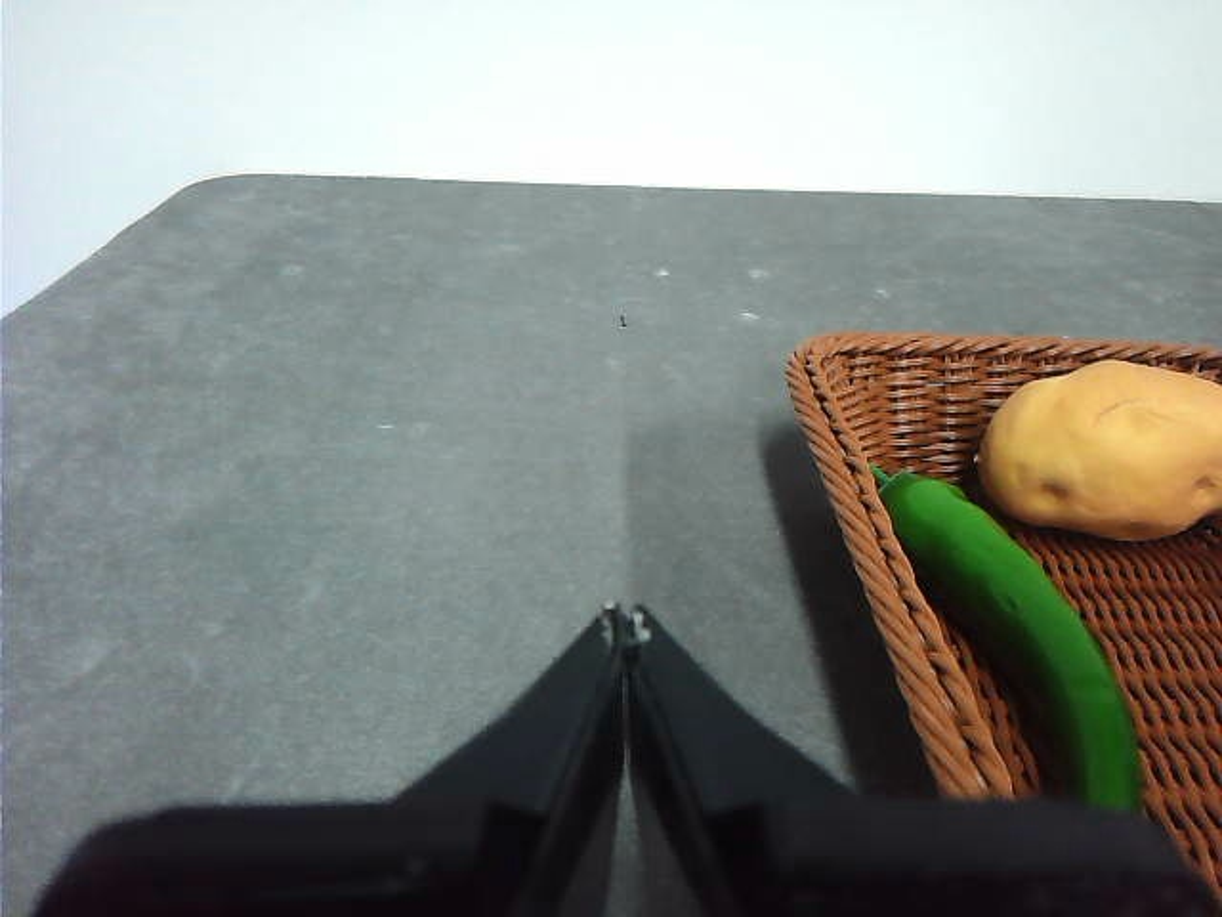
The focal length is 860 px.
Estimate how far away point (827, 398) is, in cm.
30.9
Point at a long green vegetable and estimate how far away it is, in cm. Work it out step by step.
Position in the image: (1012, 612)
Opposite edges: (983, 653), (1067, 600)
Size in pixels = sqrt((1067 - 983)^2 + (653 - 600)^2) = 99 px
True size ≈ 3.0 cm
Distance = focal length * true size / size in pixels = 860 * 3.0 / 99 = 26.1 cm
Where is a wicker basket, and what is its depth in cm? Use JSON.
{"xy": [860, 461], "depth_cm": 27.6}
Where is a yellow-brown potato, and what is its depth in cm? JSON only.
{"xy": [1108, 449], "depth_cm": 29.6}
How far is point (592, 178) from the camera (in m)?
0.728
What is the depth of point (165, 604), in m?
0.300
